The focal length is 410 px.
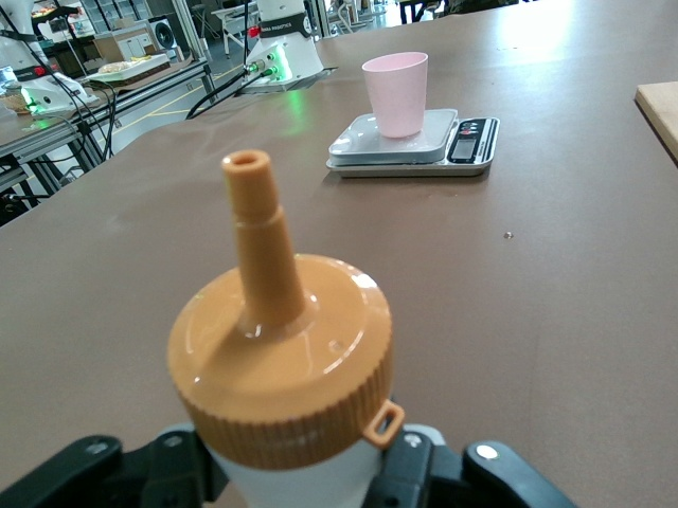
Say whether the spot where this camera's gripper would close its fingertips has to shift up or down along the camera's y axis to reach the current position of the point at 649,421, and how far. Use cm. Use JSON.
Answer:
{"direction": "down", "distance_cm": 2.8}

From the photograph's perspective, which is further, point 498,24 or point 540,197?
point 498,24

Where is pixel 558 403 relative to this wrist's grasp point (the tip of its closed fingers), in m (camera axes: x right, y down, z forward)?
(0.135, 0.025, 0.068)

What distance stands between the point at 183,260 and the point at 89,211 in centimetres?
27.4

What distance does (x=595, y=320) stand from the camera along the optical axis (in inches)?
10.80

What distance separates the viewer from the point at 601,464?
20.2cm

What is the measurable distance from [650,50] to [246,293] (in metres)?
0.922

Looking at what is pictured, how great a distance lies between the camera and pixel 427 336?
0.954 feet

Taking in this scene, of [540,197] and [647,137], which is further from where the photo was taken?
[647,137]

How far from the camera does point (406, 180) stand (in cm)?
49.2

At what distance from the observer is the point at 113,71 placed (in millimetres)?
1650

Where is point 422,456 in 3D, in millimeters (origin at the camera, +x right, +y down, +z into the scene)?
(21, 53, 108)

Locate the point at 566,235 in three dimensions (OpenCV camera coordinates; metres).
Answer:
(0.194, -0.018, 0.352)

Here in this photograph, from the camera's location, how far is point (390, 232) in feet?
1.340

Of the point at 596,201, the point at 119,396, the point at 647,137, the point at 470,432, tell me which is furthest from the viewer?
the point at 647,137

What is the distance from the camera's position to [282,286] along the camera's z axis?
0.092 meters

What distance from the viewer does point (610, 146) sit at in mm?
465

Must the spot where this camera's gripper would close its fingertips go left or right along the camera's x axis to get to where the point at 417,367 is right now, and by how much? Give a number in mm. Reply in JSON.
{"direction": "right", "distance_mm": 61}

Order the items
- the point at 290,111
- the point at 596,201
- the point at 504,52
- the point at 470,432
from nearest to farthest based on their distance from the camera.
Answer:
the point at 470,432
the point at 596,201
the point at 290,111
the point at 504,52

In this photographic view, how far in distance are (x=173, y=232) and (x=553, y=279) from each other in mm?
413

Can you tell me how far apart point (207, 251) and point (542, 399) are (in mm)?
346

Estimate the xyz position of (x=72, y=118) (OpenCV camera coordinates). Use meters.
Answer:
(-0.896, -0.459, 1.351)

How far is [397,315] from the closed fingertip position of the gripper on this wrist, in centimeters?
15.9

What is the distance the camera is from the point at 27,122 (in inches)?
55.71

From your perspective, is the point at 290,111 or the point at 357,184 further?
the point at 290,111

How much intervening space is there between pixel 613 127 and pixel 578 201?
0.627ft

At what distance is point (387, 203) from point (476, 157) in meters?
0.115
